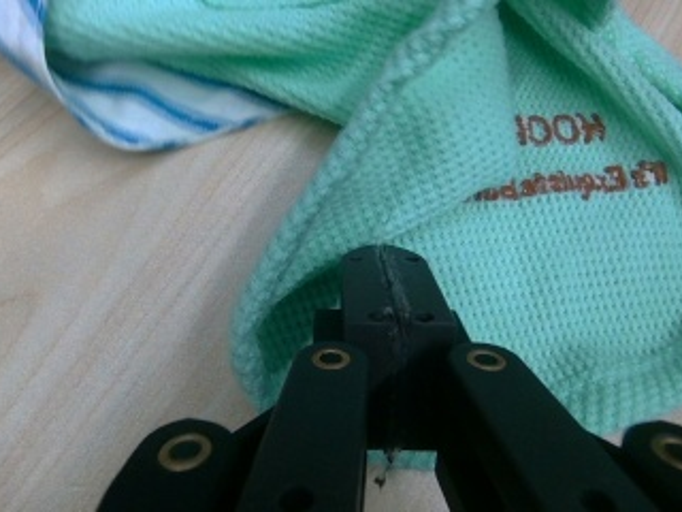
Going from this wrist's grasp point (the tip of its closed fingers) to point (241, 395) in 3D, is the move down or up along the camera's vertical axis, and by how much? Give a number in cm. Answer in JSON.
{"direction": "down", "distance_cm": 2.3}

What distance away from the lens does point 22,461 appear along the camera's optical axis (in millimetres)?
99

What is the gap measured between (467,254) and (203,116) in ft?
0.255

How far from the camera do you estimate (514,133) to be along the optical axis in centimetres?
11.0

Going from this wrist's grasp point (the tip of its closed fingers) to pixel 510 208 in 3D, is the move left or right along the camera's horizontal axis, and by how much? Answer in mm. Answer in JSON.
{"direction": "right", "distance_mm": 30}

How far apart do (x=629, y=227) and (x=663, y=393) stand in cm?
3.8

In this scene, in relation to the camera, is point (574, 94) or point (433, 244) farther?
point (574, 94)

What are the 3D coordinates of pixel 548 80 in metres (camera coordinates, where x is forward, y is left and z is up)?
(0.122, -0.055, 0.047)

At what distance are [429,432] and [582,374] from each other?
0.040 m

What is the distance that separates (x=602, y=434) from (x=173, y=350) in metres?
0.094

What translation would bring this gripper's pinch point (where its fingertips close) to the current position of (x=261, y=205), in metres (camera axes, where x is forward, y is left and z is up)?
(0.006, 0.030, 0.020)

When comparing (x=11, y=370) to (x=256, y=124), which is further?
(x=256, y=124)

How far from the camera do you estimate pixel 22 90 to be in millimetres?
122

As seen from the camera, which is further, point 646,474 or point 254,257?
point 254,257

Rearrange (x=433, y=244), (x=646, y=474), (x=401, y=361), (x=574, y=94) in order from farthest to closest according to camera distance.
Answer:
(x=574, y=94)
(x=433, y=244)
(x=401, y=361)
(x=646, y=474)

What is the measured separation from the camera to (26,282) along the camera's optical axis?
0.109 m

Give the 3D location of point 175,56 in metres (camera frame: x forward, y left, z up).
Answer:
(0.107, 0.038, 0.046)

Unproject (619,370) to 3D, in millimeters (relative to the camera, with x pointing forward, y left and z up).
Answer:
(98, -59, -24)

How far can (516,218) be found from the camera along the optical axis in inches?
4.14

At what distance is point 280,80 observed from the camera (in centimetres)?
12.3

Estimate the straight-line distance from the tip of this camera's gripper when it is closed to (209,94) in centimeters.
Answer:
6.9

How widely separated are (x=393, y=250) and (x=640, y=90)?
0.077 meters

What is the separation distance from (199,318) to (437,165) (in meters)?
0.065

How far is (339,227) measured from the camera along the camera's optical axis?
0.098 meters

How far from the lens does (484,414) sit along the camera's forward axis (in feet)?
0.196

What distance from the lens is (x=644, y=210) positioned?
110 millimetres

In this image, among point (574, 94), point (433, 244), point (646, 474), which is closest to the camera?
point (646, 474)
